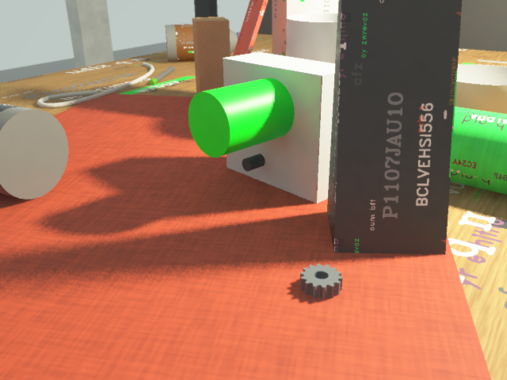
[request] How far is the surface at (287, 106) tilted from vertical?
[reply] ~17 deg.
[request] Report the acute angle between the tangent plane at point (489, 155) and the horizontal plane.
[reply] ~77 deg.
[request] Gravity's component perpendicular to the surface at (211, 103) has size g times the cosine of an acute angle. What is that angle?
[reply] ~90 deg.
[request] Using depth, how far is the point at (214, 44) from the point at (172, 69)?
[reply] ~0.22 m.
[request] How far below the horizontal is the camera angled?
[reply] ~24 deg.
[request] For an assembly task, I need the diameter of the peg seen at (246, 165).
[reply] ~0.01 m.
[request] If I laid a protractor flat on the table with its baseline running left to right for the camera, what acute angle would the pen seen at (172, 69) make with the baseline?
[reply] ~83 deg.
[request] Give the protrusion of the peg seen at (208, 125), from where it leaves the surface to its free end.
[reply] ~0.06 m.
